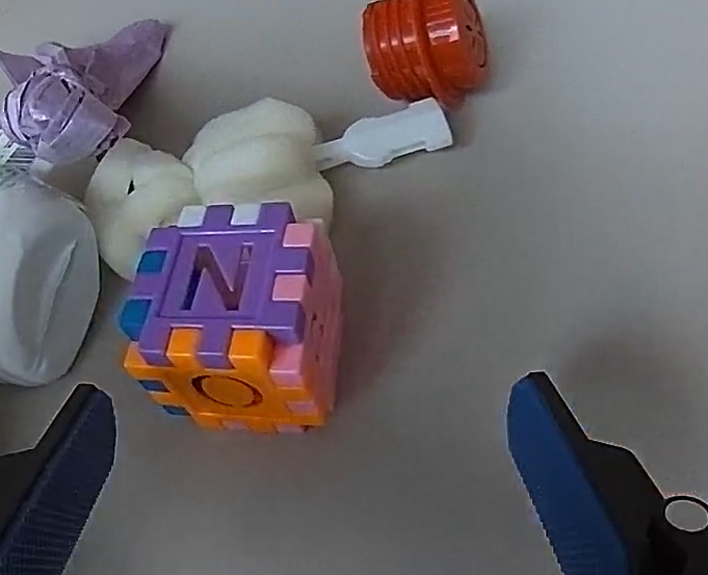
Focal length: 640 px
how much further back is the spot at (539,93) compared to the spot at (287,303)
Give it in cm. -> roughly 7.9 cm
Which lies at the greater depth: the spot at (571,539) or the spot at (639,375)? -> the spot at (639,375)
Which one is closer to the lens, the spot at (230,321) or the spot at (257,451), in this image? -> the spot at (230,321)
